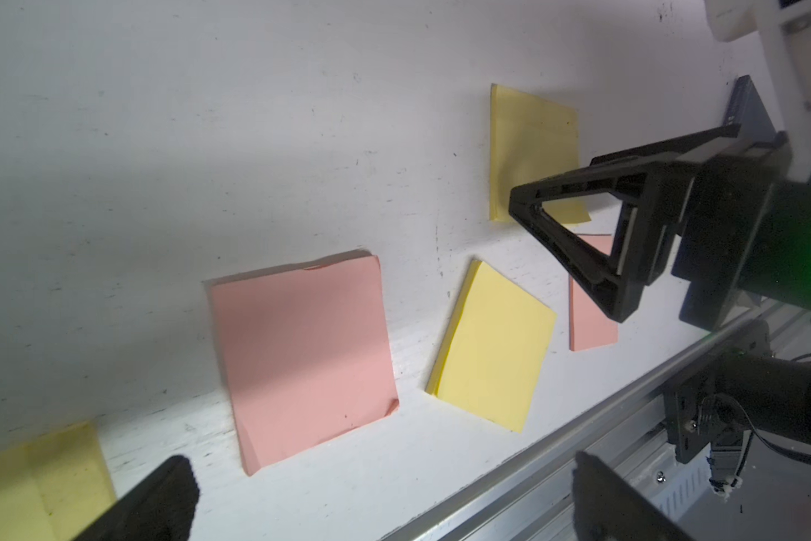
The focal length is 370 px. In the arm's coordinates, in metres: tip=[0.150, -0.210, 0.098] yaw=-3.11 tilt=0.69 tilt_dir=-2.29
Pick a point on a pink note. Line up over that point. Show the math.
Pink note: at (305, 358)
Going straight down, the gripper lands at: (300, 384)
Gap right in the image ≈ 0.002 m
Gap up in the image ≈ 0.010 m
Image right, in the arm's axes = (cos(yaw), sin(yaw)) = (cos(-3.11), sin(-3.11)) = (-1.000, -0.032)
Image up, in the arm's axes = (-sin(yaw), cos(yaw)) = (0.032, -1.000)
Move = gap right * image right + gap up * image up = 0.002 * (-1.000, -0.032) + 0.010 * (0.032, -1.000) = (-0.002, -0.010) m
Goal = tip + move = (0.150, -0.210) + (-0.002, -0.010) = (0.148, -0.220) m
Distance to move = sqrt((-0.002)^2 + (-0.010)^2) = 0.010 m
Lined up before moving (within 0.02 m)? 0.010 < 0.02, so yes
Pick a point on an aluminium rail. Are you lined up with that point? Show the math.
Aluminium rail: at (527, 484)
Going straight down, the gripper lands at: (300, 384)
Gap right in the image ≈ 0.153 m
Gap up in the image ≈ -0.085 m
Image right, in the arm's axes = (cos(yaw), sin(yaw)) = (cos(-3.11), sin(-3.11)) = (-1.000, -0.032)
Image up, in the arm's axes = (-sin(yaw), cos(yaw)) = (0.032, -1.000)
Move = gap right * image right + gap up * image up = 0.153 * (-1.000, -0.032) + (-0.085) * (0.032, -1.000) = (-0.156, 0.080) m
Goal = tip + move = (0.150, -0.210) + (-0.156, 0.080) = (-0.006, -0.130) m
Distance to move = sqrt((-0.156)^2 + 0.080^2) = 0.175 m
Lined up (within 0.02 m)? 0.175 >= 0.02, so no
